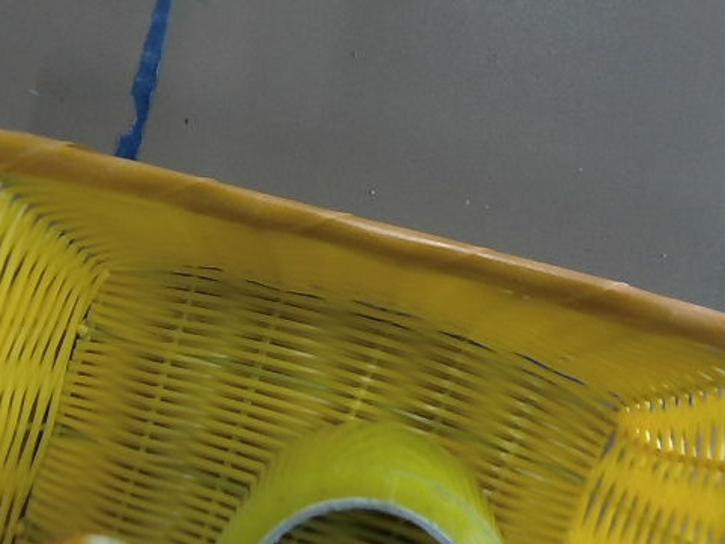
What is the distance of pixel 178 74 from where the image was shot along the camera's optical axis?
294 millimetres

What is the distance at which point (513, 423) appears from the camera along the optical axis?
275 millimetres

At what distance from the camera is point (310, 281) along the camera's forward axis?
0.27 metres

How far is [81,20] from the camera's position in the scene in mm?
297

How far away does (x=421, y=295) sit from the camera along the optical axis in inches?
9.84

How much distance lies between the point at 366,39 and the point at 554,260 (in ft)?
0.39

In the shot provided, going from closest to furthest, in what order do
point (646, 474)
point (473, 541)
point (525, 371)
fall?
point (473, 541) → point (646, 474) → point (525, 371)

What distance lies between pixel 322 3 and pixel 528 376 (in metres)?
0.17

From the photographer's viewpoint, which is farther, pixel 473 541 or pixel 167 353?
pixel 167 353

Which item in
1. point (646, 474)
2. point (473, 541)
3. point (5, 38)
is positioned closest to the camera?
point (473, 541)

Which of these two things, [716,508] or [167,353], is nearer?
[716,508]

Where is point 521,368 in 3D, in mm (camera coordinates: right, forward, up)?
(62, 273, -38)

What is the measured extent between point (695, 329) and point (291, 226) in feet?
0.42

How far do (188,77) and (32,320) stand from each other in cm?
11.8

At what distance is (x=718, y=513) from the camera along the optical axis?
8.85 inches

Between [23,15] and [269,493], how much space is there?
22.8 centimetres

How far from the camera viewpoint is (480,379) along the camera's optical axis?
27.4 cm

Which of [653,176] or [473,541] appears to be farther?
[653,176]

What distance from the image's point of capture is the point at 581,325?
0.756 feet

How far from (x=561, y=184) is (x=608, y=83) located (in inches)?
1.73

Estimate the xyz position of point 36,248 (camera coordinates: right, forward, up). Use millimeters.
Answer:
(-120, 253, 9)

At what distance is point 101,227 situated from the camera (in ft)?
0.84

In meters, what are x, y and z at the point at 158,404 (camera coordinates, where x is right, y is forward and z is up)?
(-0.084, 0.282, -0.055)
